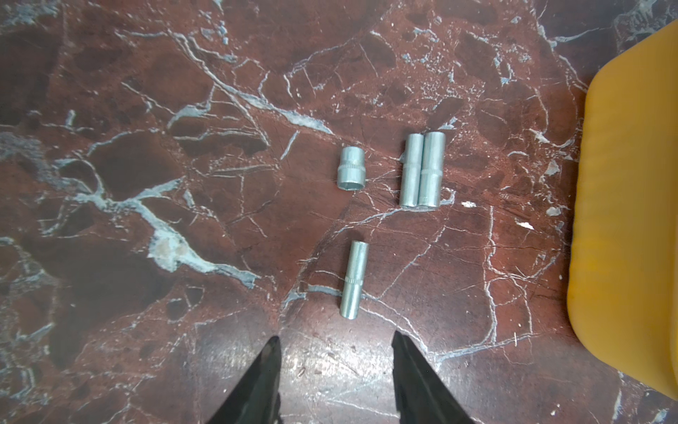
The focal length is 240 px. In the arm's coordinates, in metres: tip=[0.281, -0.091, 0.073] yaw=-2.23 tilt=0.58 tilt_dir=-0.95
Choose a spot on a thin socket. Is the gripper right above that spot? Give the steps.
Thin socket: pixel (354, 278)
Going straight down, the gripper lands at: (320, 301)
Error right in the image ~ 0.020 m
Error up in the image ~ 0.015 m
Image right, in the arm's axes = (cos(yaw), sin(yaw)) = (cos(-2.23), sin(-2.23)) = (-0.612, -0.790)
Image up, in the arm's axes = (-sin(yaw), cos(yaw)) = (0.790, -0.612)
Move = error right * image right + error up * image up = 0.020 * (-0.612, -0.790) + 0.015 * (0.790, -0.612) = (0.000, -0.025) m
Target = tip + move = (0.281, -0.091) + (0.000, -0.025) = (0.281, -0.116) m
Length of the move = sqrt(0.000**2 + (-0.025)**2) = 0.025 m
Lined up (within 0.02 m)? 0.025 >= 0.02, so no
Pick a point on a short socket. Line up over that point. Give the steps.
Short socket: pixel (351, 165)
Going straight down, the gripper lands at: (320, 301)
Error right in the image ~ 0.016 m
Error up in the image ~ 0.081 m
Image right, in the arm's axes = (cos(yaw), sin(yaw)) = (cos(-2.23), sin(-2.23)) = (-0.612, -0.790)
Image up, in the arm's axes = (-sin(yaw), cos(yaw)) = (0.790, -0.612)
Move = error right * image right + error up * image up = 0.016 * (-0.612, -0.790) + 0.081 * (0.790, -0.612) = (0.054, -0.062) m
Target = tip + move = (0.281, -0.091) + (0.054, -0.062) = (0.335, -0.153) m
Length of the move = sqrt(0.054**2 + (-0.062)**2) = 0.082 m
Already lined up (within 0.02 m)? 0.082 >= 0.02, so no
